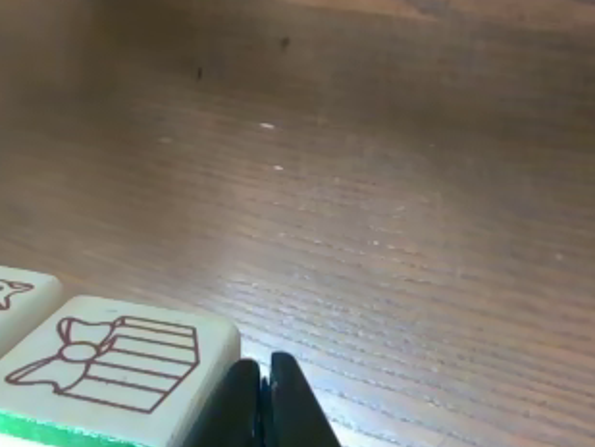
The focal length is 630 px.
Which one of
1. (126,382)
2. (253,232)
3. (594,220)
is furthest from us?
(253,232)

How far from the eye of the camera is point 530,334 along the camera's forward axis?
22.8 centimetres

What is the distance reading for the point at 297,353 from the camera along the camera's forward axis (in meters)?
0.242

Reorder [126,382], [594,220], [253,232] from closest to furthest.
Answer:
[126,382]
[594,220]
[253,232]

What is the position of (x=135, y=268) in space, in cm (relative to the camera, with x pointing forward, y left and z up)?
(25.6, 6.7, -1.9)

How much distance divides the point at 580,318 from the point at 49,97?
230 mm

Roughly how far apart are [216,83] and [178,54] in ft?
0.072

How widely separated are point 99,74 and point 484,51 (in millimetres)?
159

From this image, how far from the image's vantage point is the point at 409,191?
23.8 centimetres

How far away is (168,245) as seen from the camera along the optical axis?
0.833 feet

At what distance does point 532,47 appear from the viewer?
0.762 ft

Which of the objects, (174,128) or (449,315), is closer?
(449,315)

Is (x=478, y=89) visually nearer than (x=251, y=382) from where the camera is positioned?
No

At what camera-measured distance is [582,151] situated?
228 mm

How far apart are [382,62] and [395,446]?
5.61 inches

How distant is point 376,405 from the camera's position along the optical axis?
9.30 inches

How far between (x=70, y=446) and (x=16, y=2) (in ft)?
0.855

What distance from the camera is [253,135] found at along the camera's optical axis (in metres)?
0.250

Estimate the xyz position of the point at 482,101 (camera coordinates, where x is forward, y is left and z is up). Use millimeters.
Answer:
(235, -68, 46)

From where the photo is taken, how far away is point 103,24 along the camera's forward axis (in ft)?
0.869

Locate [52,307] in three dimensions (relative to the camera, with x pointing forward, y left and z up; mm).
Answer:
(102, 41, -14)

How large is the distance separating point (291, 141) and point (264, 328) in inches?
2.90

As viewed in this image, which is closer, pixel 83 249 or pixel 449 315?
pixel 449 315
